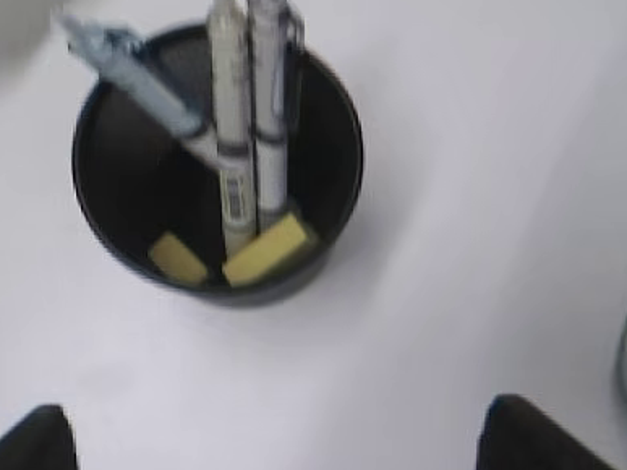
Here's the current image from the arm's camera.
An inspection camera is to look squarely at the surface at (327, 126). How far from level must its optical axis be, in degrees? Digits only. 14
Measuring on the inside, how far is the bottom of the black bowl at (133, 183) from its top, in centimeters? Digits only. 8.8
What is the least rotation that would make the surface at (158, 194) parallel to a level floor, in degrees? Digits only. 79
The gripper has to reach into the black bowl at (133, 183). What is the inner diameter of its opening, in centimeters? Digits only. 7.4
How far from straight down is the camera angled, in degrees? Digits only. 10
